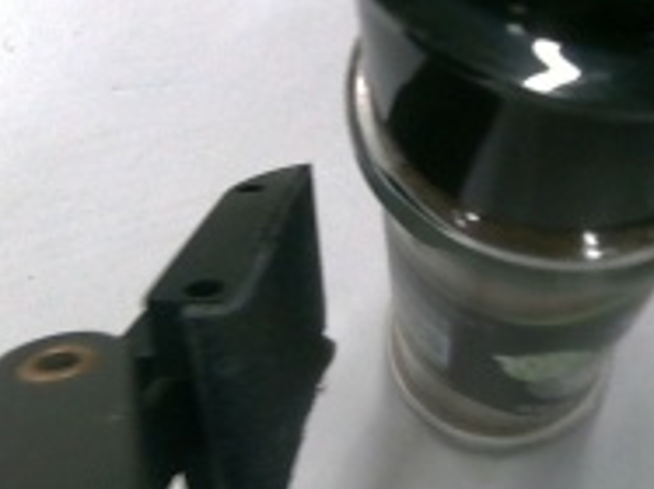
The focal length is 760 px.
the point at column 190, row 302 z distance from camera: 6.7 cm
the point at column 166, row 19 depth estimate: 18.8 cm
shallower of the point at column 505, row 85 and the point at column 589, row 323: the point at column 505, row 85
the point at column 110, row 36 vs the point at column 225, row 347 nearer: the point at column 225, row 347
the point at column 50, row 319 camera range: 15.6 cm
